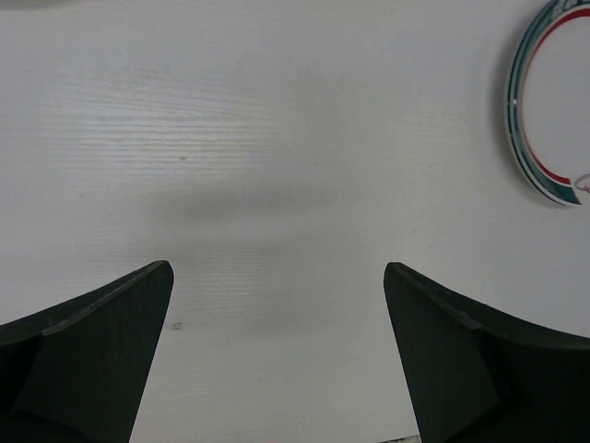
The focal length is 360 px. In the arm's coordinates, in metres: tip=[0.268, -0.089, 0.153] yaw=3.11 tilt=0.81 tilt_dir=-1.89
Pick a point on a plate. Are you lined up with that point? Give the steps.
Plate: pixel (548, 88)
Spot straight below the gripper: (234, 229)
Error right in the picture ≈ 0.289 m
Error up in the picture ≈ 0.127 m
Picture right, in the arm's axes = (cos(yaw), sin(yaw)) = (cos(3.11), sin(3.11)) = (-1.000, 0.032)
Picture up, in the arm's axes = (-sin(yaw), cos(yaw)) = (-0.032, -1.000)
Move = error right × picture right + error up × picture up = 0.289 × (-1.000, 0.032) + 0.127 × (-0.032, -1.000) = (-0.293, -0.118) m
New position = tip + move = (0.268, -0.089) + (-0.293, -0.118) = (-0.025, -0.207) m
Distance to move = √((-0.293)² + (-0.118)²) = 0.316 m
Lined up (within 0.02 m)? 0.316 ≥ 0.02, so no
